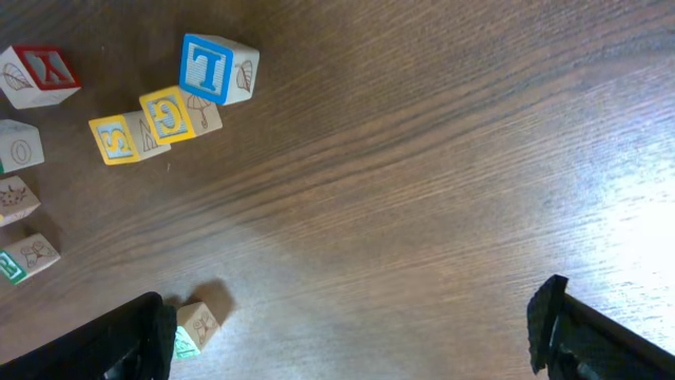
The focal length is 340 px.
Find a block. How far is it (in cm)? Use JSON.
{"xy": [218, 61], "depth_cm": 18.5}
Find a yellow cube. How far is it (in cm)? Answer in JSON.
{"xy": [181, 115], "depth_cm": 20.2}
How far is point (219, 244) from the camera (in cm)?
27.0
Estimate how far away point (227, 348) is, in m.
0.313
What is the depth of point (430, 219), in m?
0.216
